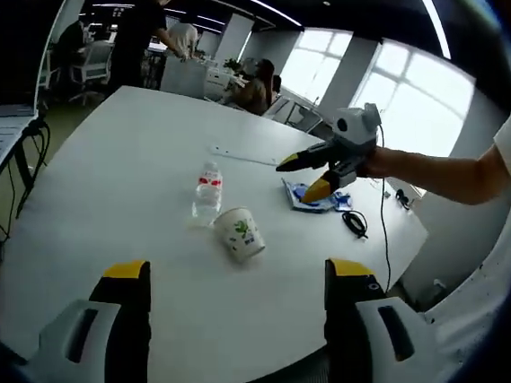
the paper cup breadth: 6.4 centimetres
depth of the paper cup: 31.0 centimetres
